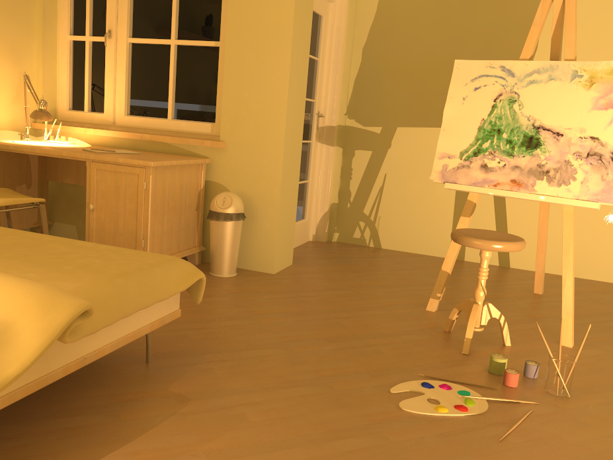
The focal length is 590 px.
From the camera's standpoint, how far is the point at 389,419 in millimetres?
2068

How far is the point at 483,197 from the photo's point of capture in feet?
15.6

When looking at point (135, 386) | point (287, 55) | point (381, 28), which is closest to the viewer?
point (135, 386)

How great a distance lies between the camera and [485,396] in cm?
233

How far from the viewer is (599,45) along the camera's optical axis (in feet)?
14.2

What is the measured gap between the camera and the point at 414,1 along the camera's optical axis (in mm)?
4710

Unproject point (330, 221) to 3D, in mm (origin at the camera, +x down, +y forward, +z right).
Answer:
(-76, 5175, 216)

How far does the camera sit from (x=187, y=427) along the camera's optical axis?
1.91 m

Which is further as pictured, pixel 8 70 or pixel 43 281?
pixel 8 70

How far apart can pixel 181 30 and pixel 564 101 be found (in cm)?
253

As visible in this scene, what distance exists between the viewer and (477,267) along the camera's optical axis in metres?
4.64

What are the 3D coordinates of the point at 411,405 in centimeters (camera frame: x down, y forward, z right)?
(65, 218, 39)

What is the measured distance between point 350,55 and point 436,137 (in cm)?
100

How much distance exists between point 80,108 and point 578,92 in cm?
343

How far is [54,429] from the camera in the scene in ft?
6.01

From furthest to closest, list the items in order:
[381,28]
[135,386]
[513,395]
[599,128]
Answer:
[381,28] → [599,128] → [513,395] → [135,386]

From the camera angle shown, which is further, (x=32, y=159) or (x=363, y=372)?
(x=32, y=159)

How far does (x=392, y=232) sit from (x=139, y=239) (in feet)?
7.75

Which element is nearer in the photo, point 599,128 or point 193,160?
point 599,128

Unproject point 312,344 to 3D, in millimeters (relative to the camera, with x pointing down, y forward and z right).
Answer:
(530, 2719, 28)

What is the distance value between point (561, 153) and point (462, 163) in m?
0.52

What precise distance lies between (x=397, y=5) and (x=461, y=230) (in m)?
2.60

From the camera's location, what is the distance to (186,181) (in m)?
3.74
